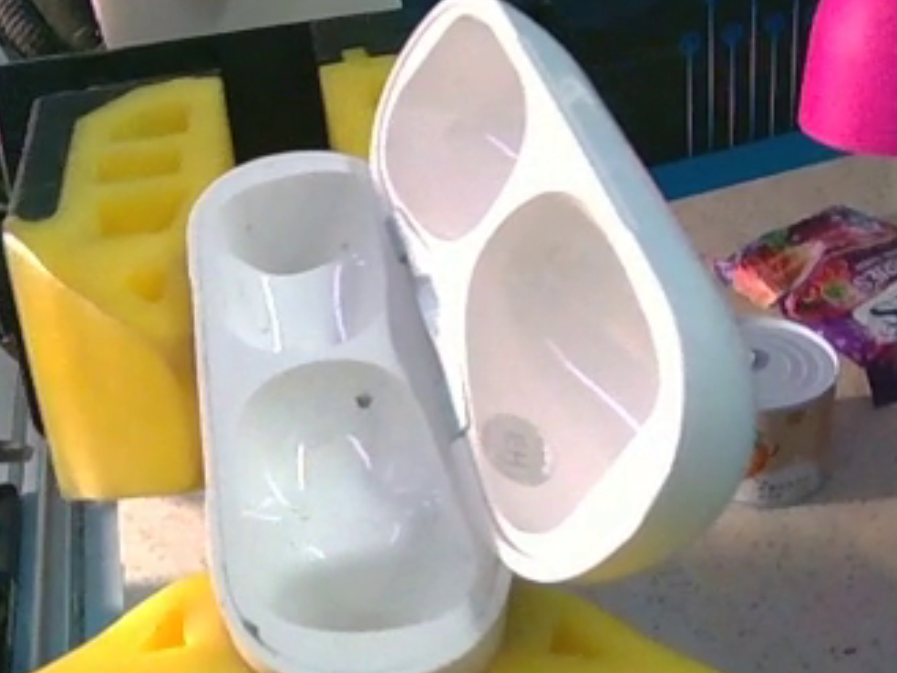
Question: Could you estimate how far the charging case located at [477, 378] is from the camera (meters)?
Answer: Roughly 0.082 m

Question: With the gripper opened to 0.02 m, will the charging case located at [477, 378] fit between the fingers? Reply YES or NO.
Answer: NO

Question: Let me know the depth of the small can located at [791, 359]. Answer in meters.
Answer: Roughly 0.514 m

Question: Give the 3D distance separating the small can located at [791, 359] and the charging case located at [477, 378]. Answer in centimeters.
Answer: Roughly 47.6 cm

